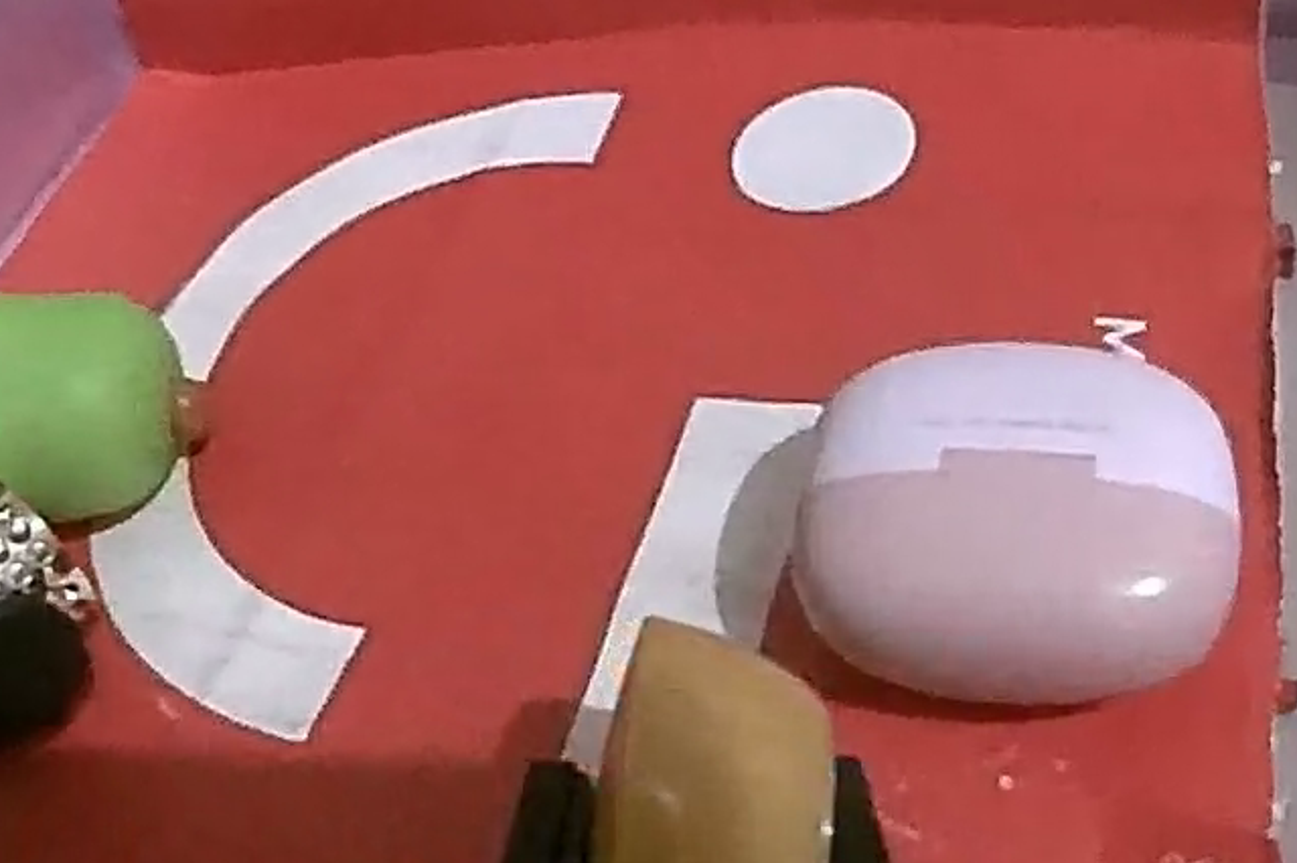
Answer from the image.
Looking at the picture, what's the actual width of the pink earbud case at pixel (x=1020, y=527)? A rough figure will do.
Looks like 50 millimeters.
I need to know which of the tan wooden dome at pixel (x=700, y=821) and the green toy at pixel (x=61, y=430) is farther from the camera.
The green toy is further away.
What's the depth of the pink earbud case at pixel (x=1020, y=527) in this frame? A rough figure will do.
Looks like 128 millimeters.
